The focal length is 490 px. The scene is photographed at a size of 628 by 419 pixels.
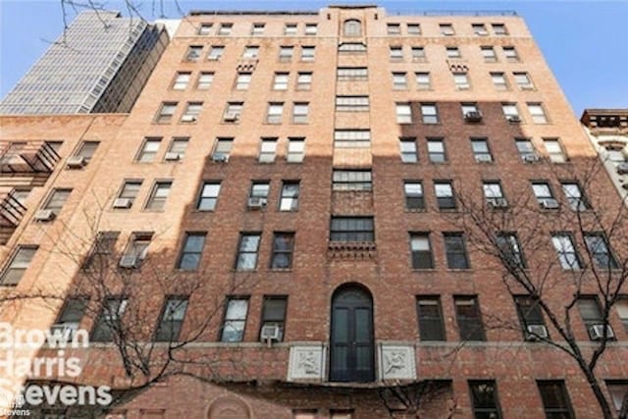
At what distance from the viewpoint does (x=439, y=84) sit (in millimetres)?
28500

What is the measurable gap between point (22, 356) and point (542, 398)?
17.4 m

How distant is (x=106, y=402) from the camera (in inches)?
598

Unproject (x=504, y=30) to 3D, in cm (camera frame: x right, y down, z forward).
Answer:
(1300, -1216, 3353)

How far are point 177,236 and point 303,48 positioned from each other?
56.6ft

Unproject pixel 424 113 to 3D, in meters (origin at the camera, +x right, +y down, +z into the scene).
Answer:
(6.00, -5.22, 26.75)

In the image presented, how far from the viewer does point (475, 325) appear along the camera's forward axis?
17.8 meters

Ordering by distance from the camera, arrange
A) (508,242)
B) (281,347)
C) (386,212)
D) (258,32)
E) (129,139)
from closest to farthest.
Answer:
(508,242)
(281,347)
(386,212)
(129,139)
(258,32)

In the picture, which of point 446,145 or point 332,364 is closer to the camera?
point 332,364

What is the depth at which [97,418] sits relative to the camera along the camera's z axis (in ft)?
48.6

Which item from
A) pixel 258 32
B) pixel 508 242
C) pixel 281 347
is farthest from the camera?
pixel 258 32

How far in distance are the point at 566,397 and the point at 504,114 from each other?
1563 centimetres

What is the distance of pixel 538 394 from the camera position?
51.5 ft

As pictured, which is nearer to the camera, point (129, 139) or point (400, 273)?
point (400, 273)

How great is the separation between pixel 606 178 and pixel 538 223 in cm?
516

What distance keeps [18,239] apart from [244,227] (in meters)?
9.73

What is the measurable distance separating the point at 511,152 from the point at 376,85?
8729 mm

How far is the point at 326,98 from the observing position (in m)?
27.5

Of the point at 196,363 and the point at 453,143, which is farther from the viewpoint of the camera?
the point at 453,143

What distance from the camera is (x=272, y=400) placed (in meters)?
15.6

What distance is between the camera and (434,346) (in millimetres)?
16953

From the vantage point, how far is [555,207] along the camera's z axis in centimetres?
2139

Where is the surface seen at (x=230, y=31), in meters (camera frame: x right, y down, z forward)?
(-5.84, -12.36, 34.28)
